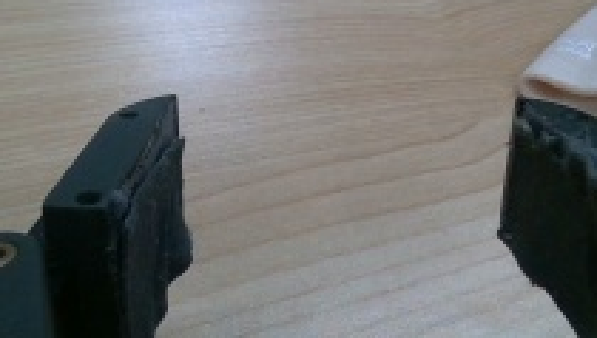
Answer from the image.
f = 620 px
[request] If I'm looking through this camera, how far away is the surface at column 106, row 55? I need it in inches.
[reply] 6.9
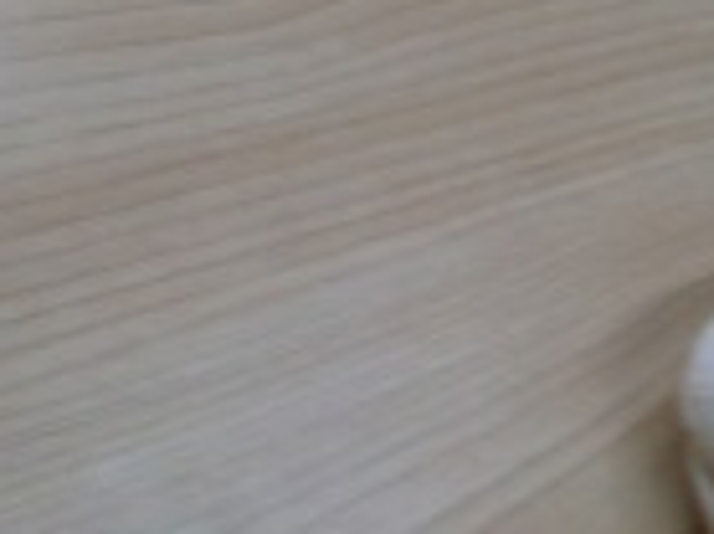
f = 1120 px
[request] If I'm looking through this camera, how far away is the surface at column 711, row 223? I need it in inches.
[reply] 8.9
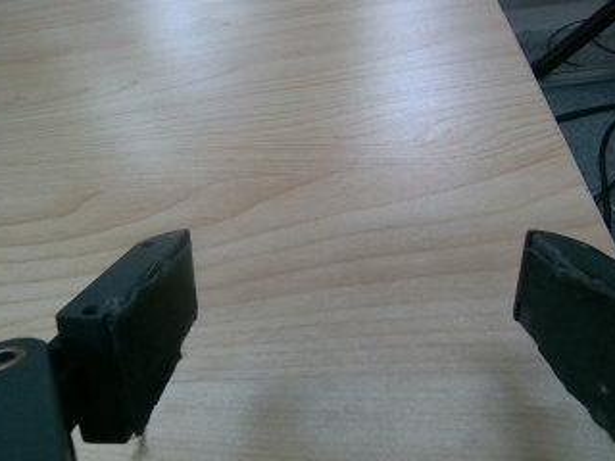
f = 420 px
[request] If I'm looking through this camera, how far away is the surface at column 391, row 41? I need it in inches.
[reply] 9.0
